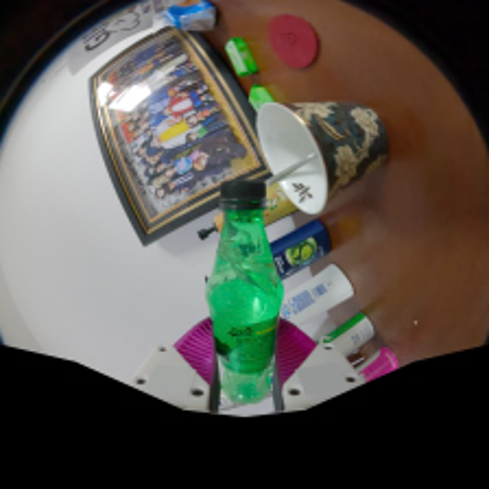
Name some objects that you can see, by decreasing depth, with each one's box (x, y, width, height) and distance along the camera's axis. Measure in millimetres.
framed group photo: [90, 28, 181, 216], 324 mm
white cylindrical bottle: [279, 264, 75, 61], 323 mm
blue and white package: [271, 220, 61, 59], 321 mm
white cylindrical bottle: [321, 312, 54, 44], 277 mm
bright green small package: [249, 85, 26, 26], 240 mm
floral paper cup: [258, 103, 131, 111], 99 mm

